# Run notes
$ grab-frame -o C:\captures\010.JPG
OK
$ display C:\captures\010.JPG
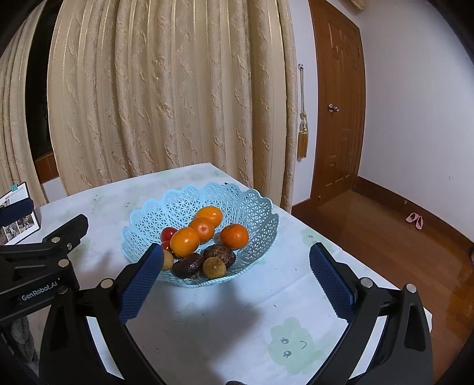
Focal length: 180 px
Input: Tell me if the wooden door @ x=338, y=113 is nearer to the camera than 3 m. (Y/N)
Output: Y
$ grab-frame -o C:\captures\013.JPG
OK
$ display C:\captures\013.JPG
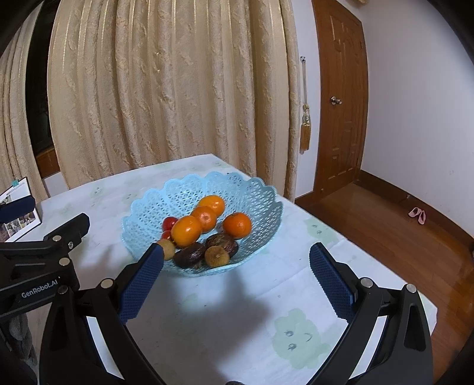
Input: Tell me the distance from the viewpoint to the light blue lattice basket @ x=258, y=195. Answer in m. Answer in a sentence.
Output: The depth is 0.277 m.
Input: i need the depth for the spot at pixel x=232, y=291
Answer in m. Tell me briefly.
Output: Somewhere near 0.178 m.
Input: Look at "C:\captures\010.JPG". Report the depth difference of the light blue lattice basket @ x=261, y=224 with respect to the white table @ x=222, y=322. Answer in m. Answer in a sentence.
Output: It's 0.102 m farther away.
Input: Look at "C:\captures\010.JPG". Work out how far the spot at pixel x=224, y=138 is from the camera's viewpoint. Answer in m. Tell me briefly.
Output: Maybe 0.805 m.
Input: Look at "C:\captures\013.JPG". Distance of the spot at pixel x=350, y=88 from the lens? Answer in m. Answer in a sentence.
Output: It's roughly 1.269 m from the lens.
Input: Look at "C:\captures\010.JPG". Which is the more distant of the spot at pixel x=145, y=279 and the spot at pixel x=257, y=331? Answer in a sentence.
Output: The more distant is the spot at pixel x=257, y=331.
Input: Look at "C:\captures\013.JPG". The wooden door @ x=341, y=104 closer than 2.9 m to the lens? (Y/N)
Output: Y
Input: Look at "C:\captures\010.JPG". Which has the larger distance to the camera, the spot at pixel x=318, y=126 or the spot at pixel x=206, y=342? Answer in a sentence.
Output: I think the spot at pixel x=318, y=126.
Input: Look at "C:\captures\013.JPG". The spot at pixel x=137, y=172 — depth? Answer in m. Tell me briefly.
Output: Roughly 0.476 m.
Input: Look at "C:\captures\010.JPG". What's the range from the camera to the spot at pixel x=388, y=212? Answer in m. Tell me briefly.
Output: 1.504 m.
